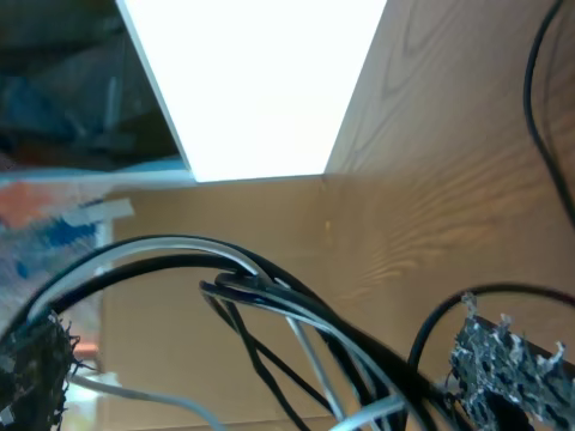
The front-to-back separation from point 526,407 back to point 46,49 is 36 inches.
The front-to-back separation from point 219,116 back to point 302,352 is 7 inches.
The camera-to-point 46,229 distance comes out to 40 inches.
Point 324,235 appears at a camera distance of 41 inches.
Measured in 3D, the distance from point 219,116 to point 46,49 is 24 inches.
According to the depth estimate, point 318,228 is 41 inches from the camera.
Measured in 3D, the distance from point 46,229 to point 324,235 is 30 inches.
